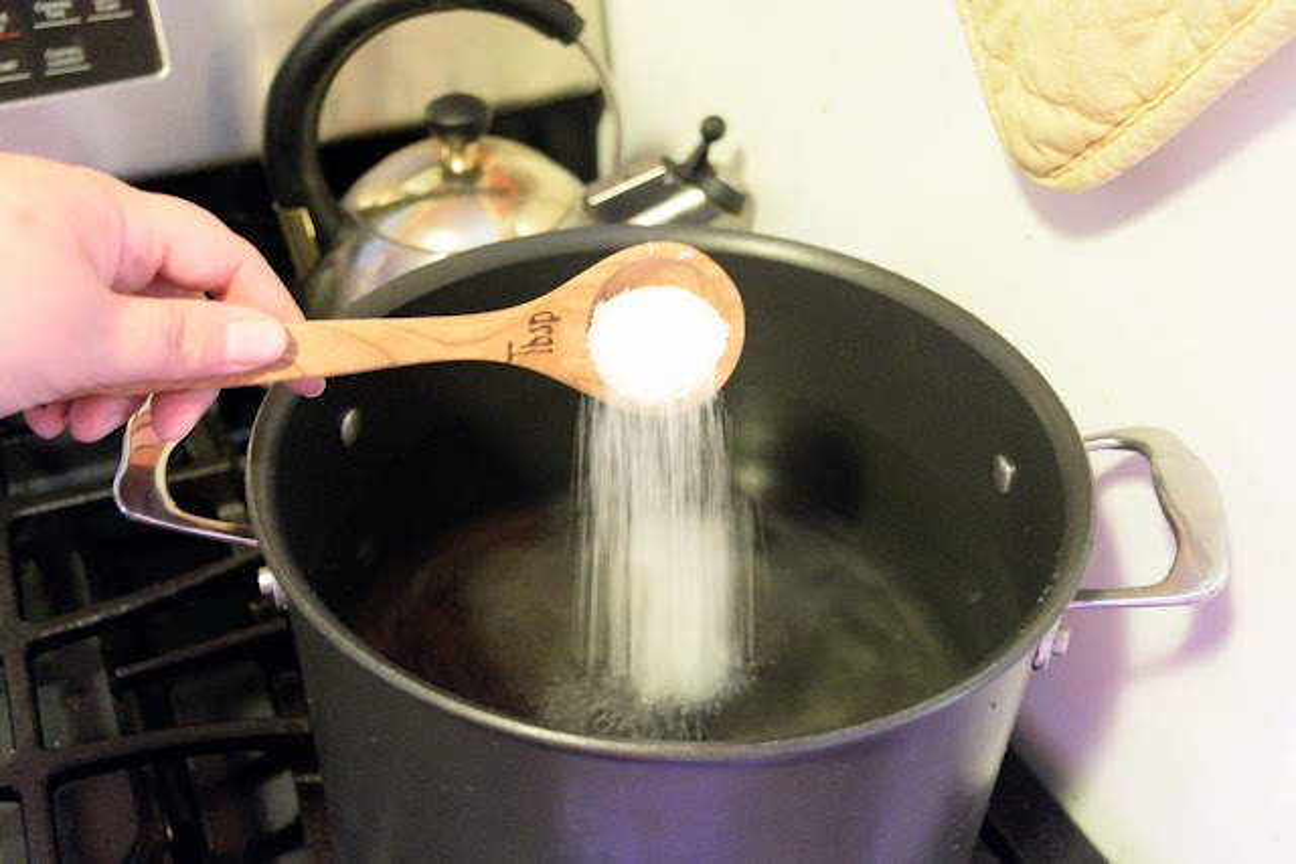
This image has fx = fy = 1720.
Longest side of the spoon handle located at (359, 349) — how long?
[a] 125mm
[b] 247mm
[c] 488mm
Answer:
a
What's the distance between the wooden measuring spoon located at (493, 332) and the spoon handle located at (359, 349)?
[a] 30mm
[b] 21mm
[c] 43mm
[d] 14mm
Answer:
c
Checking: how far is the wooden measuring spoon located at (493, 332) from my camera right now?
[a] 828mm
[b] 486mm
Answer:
b
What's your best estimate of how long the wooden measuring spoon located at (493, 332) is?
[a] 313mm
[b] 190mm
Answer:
b
